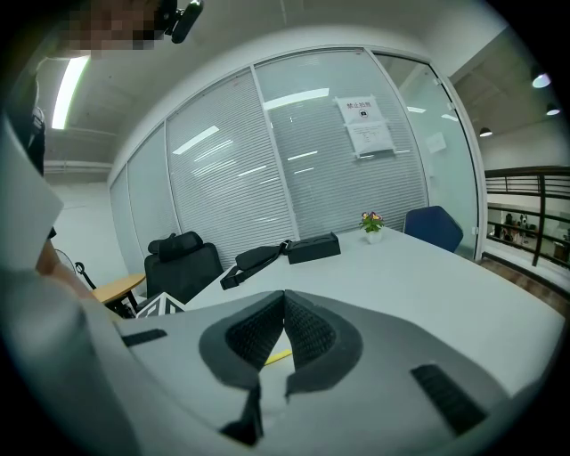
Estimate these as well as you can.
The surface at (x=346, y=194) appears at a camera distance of 829 mm.
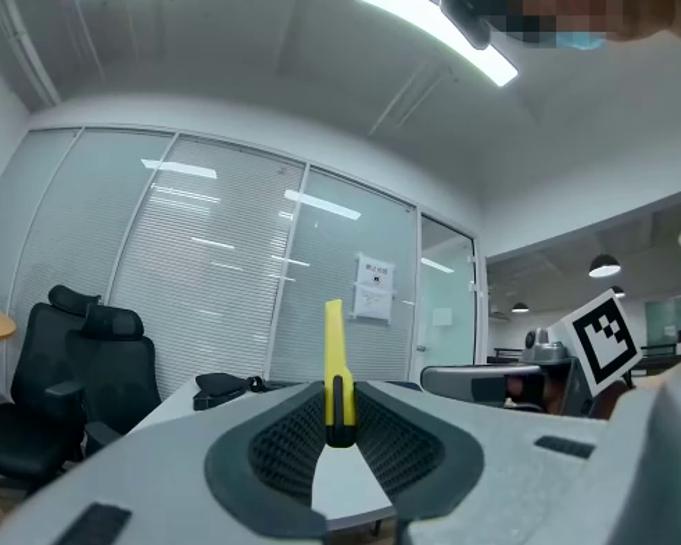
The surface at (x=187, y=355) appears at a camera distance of 972 mm.
